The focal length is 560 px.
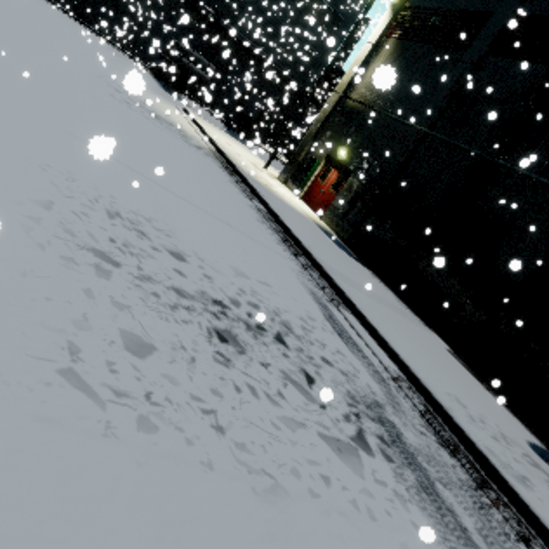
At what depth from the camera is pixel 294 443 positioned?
533cm

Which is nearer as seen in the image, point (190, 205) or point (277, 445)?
point (277, 445)

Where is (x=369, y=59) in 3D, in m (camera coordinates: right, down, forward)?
(4.32, -9.66, 27.90)

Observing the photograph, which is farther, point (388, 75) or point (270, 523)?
point (388, 75)

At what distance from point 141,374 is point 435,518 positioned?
142 inches

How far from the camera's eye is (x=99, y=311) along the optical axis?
5298mm

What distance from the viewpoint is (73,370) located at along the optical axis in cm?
416

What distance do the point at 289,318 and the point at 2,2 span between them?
878 inches

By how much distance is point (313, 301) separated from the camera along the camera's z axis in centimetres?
1148

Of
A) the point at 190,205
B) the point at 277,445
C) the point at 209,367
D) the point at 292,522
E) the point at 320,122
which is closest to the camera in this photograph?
the point at 292,522

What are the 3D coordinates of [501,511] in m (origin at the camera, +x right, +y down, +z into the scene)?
(3.03, 3.22, 7.23)

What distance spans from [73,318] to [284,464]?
7.55ft

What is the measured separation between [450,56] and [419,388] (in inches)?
655

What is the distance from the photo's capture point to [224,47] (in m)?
50.7

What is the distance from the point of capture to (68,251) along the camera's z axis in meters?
6.11

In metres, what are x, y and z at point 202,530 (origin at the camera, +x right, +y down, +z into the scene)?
(-0.48, 1.70, 3.44)

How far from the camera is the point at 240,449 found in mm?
4651

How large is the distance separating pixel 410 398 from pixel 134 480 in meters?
6.80

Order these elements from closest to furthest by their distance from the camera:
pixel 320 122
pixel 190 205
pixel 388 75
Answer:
pixel 388 75 < pixel 190 205 < pixel 320 122

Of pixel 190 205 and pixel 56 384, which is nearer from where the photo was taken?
pixel 56 384

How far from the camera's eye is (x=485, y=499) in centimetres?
736

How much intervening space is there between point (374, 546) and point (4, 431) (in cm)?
319

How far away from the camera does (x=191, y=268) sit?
833 centimetres
